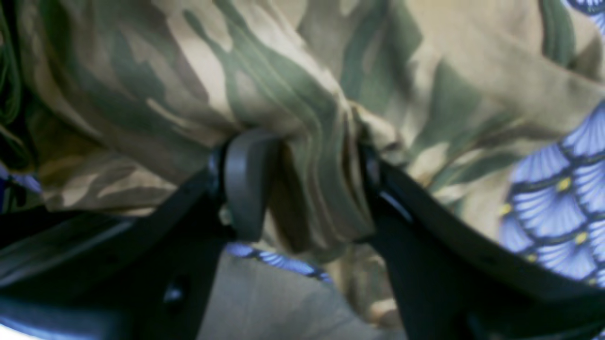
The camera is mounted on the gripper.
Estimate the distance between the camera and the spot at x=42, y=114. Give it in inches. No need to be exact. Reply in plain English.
Close to 5 inches.

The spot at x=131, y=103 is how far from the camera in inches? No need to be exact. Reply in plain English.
Roughly 4 inches from the viewpoint.

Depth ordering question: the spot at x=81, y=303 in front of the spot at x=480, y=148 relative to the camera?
yes

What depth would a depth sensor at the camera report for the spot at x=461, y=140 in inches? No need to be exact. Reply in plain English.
Approximately 4 inches.

